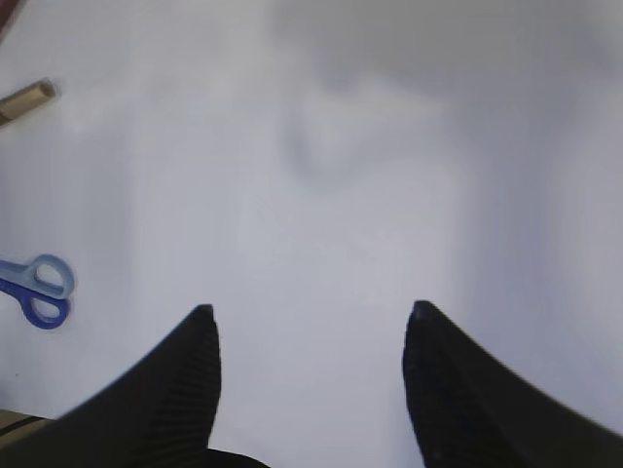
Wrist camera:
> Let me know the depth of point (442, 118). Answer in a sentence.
The z-distance from the camera to point (442, 118) is 27.1 centimetres.
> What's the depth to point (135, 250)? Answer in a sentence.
The estimated depth of point (135, 250) from the camera is 32.6 centimetres.
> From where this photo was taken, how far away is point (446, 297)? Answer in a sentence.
Point (446, 297) appears at a camera distance of 29.2 centimetres.
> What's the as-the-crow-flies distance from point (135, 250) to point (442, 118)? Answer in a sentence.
The vector from point (135, 250) to point (442, 118) has a length of 21.6 centimetres.
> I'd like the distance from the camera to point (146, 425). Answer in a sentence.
The camera sees point (146, 425) at a depth of 6.9 centimetres.
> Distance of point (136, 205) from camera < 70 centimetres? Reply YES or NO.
YES.
